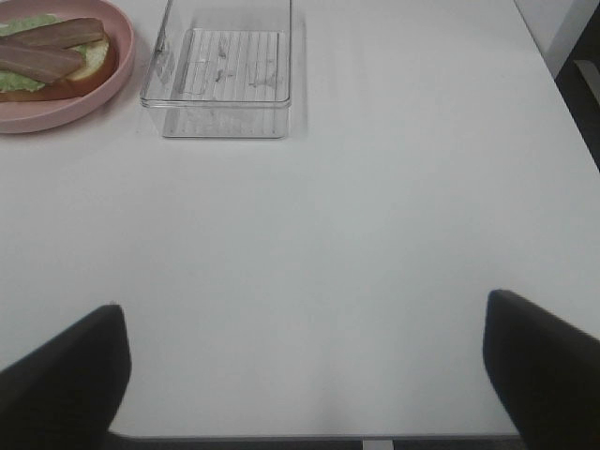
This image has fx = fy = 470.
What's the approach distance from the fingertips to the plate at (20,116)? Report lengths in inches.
~14.1 inches.
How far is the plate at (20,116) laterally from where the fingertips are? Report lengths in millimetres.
Left by 260 millimetres.
